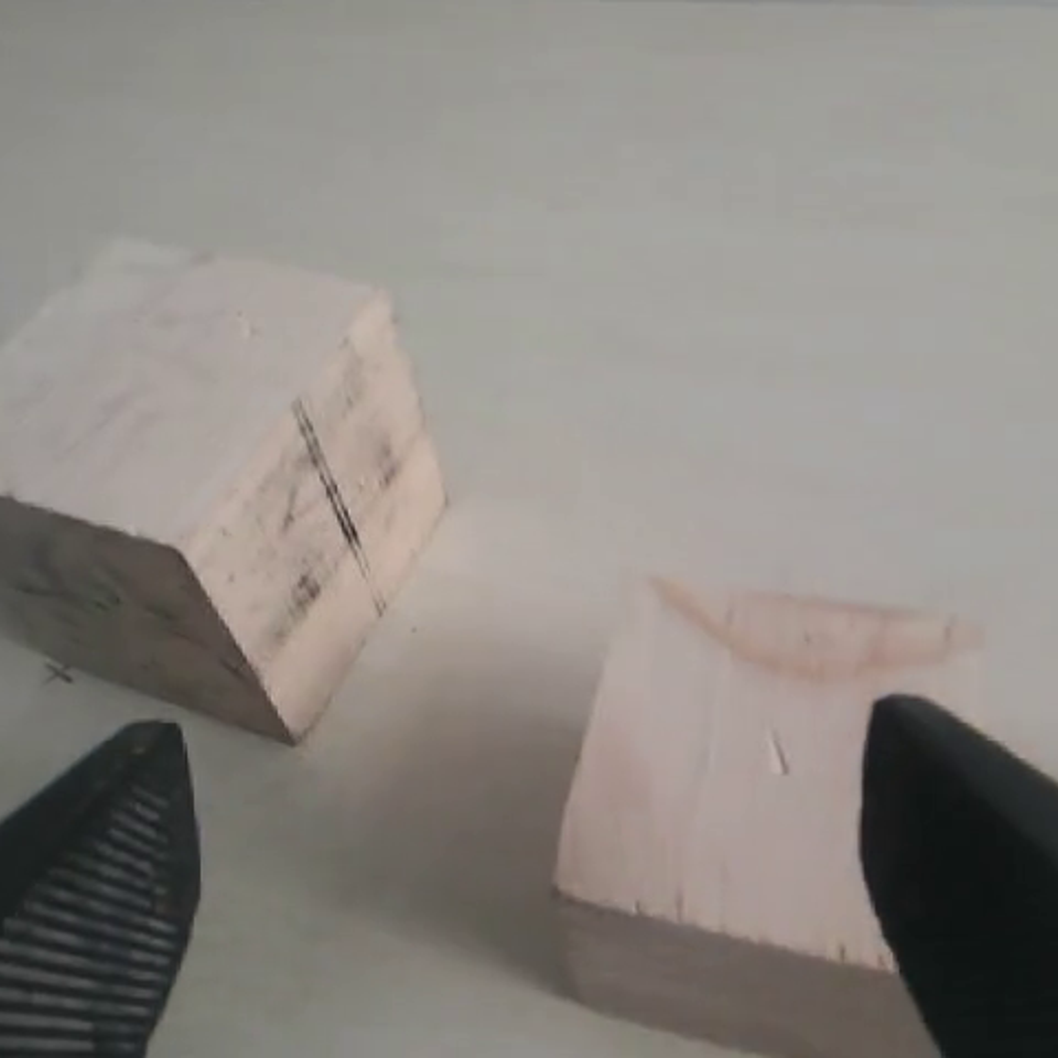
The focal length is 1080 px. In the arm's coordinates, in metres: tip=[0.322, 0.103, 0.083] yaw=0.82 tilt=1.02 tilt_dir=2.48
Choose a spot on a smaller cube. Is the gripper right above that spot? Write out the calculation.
Smaller cube: at (754, 772)
Going straight down, the gripper lands at: (569, 949)
Error right in the picture ≈ 0.031 m
Error up in the picture ≈ 0.021 m
Picture right, in the arm's axes = (cos(yaw), sin(yaw)) = (cos(0.82), sin(0.82)) = (0.682, 0.731)
Picture up, in the arm's axes = (-sin(yaw), cos(yaw)) = (-0.731, 0.682)
Move = error right × picture right + error up × picture up = 0.031 × (0.682, 0.731) + 0.021 × (-0.731, 0.682) = (0.006, 0.037) m
Target = tip + move = (0.322, 0.103) + (0.006, 0.037) = (0.328, 0.140) m
Length of the move = √(0.006² + 0.037²) = 0.037 m
Lined up (within 0.02 m)? 0.037 ≥ 0.02, so no
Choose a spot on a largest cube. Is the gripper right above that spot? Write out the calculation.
Largest cube: at (184, 488)
Going straight down, the gripper lands at: (569, 949)
Error right in the picture ≈ -0.069 m
Error up in the picture ≈ 0.079 m
Picture right, in the arm's axes = (cos(yaw), sin(yaw)) = (cos(0.82), sin(0.82)) = (0.682, 0.731)
Picture up, in the arm's axes = (-sin(yaw), cos(yaw)) = (-0.731, 0.682)
Move = error right × picture right + error up × picture up = -0.069 × (0.682, 0.731) + 0.079 × (-0.731, 0.682) = (-0.105, 0.003) m
Target = tip + move = (0.322, 0.103) + (-0.105, 0.003) = (0.217, 0.106) m
Length of the move = √((-0.105)² + 0.003²) = 0.105 m
Lined up (within 0.02 m)? 0.105 ≥ 0.02, so no
